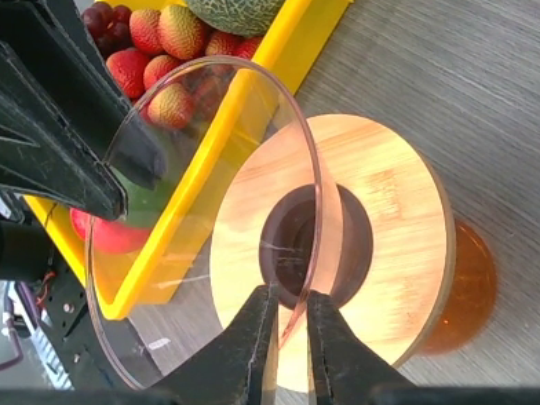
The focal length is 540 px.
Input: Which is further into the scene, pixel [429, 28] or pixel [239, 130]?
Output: Pixel [429, 28].
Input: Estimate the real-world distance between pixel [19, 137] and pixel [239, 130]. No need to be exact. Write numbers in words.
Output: Eight centimetres.
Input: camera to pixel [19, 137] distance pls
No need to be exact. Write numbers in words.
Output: Twenty centimetres.
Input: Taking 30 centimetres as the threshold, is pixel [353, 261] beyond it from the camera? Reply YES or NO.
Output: NO.
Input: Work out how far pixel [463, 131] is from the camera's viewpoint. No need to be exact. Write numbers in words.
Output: Thirty-four centimetres.
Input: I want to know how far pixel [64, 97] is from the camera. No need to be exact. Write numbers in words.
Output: Twenty-two centimetres.
